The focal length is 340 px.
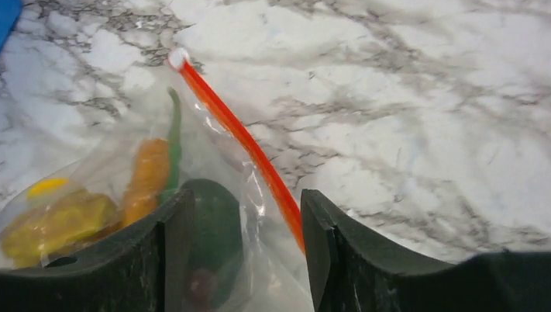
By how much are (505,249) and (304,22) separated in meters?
0.270

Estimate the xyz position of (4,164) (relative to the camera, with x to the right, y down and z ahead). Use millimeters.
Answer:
(-254, 8, 302)

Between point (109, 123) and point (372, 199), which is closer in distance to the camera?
point (372, 199)

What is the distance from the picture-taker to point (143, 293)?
8.5 centimetres

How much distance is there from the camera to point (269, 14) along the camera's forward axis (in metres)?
0.339

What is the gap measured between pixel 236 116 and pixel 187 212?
187 millimetres

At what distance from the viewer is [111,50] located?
1.088 ft

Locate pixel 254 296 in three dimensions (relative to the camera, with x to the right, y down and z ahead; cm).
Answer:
(-1.7, 11.3, 27.2)

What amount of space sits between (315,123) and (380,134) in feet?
0.196

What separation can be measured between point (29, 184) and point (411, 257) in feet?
1.110

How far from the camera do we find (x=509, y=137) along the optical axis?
303 millimetres

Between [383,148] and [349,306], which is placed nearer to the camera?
[349,306]

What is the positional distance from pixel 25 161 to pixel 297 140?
0.254 metres

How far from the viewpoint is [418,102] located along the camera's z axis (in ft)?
1.026

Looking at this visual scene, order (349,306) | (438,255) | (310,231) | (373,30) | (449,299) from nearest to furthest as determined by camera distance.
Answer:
(449,299)
(349,306)
(310,231)
(438,255)
(373,30)

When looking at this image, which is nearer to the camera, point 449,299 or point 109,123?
point 449,299

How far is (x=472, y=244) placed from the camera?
0.919 ft

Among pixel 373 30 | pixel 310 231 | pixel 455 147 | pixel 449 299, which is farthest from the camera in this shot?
pixel 373 30

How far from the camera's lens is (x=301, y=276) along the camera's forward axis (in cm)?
27.5

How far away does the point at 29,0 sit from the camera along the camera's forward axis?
349 millimetres

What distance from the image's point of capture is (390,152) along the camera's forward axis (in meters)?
0.301

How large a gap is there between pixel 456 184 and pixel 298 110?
0.151 meters

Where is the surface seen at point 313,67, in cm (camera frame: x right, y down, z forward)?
(3.6, -8.5, 32.3)
